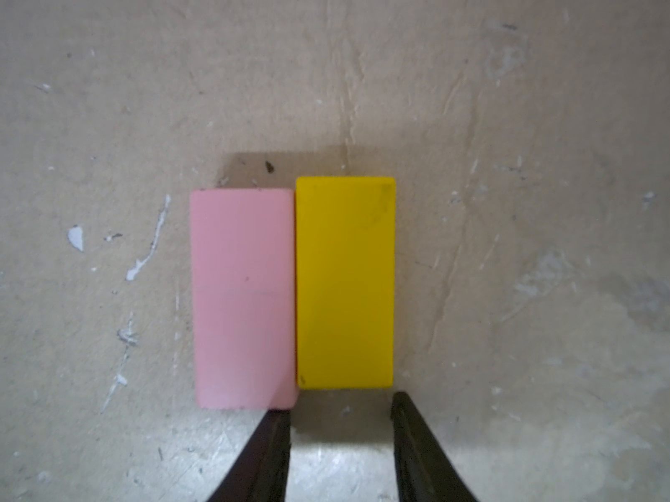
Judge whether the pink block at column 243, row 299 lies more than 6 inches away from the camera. no
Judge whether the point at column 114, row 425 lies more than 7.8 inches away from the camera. no
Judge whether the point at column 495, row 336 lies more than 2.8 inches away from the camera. yes
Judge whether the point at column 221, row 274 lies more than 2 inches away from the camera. yes
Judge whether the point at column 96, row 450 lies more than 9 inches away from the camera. no
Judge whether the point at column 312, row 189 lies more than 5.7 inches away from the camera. no
